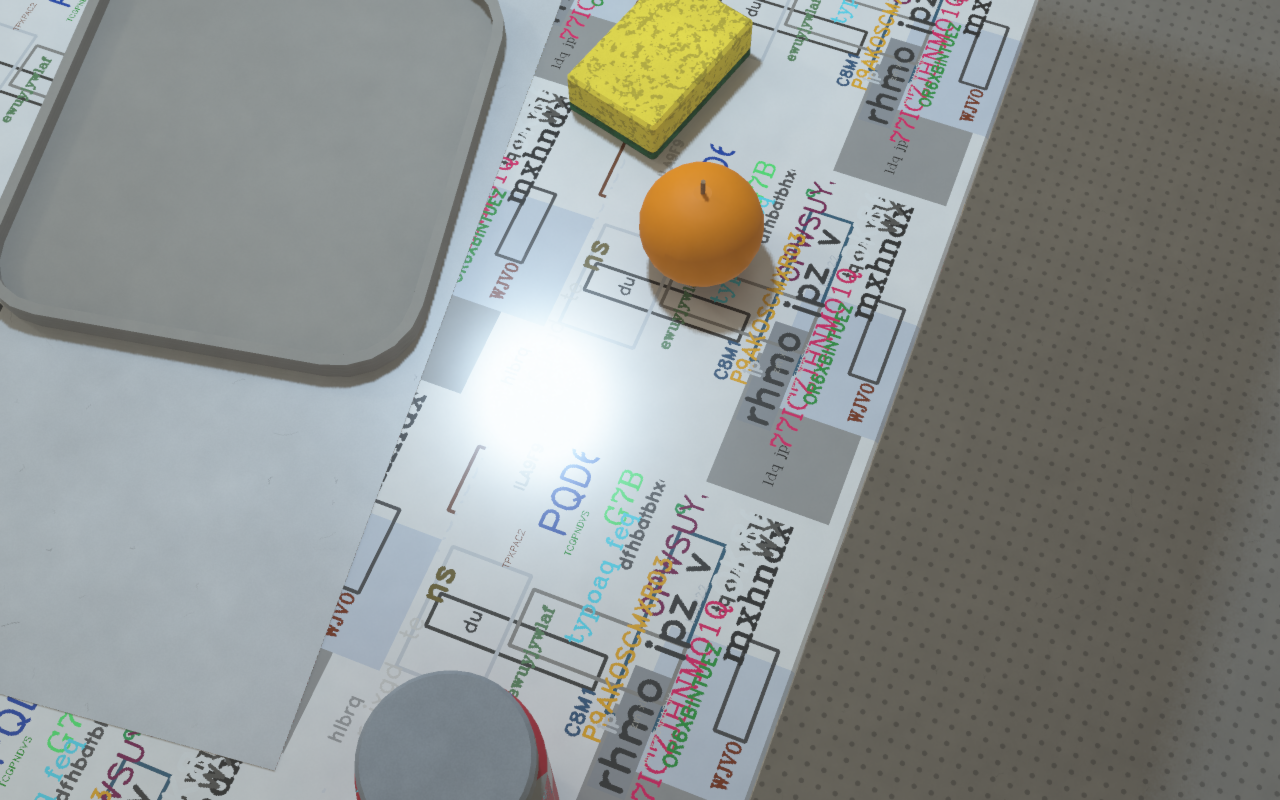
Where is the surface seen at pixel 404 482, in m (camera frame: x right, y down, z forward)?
(-0.122, 0.043, 0.821)

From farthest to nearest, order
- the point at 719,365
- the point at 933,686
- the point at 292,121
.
the point at 933,686 > the point at 292,121 > the point at 719,365

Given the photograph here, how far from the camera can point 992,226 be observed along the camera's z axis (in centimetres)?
176.3

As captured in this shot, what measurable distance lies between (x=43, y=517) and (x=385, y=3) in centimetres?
36.3

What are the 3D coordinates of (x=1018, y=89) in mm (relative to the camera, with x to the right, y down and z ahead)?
(439, -360, 1844)

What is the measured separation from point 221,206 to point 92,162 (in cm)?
8.3

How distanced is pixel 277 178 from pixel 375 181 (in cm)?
5.6

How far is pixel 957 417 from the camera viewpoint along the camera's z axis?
1661 mm

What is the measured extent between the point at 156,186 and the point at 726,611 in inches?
15.90

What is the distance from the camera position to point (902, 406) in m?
1.668

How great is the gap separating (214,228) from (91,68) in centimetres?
14.0

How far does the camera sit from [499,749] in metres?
0.624

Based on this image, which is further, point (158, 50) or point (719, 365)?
point (158, 50)

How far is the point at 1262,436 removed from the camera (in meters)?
1.648

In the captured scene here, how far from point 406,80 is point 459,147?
6.6cm

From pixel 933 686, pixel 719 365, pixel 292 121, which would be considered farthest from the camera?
pixel 933 686

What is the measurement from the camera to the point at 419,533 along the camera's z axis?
0.809 metres

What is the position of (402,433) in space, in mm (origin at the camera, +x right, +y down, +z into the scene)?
(-125, 18, 833)

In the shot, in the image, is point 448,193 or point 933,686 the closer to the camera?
point 448,193

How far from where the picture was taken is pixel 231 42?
942mm

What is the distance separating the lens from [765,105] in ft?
3.026

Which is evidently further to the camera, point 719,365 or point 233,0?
point 233,0

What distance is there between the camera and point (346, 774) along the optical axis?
2.478ft
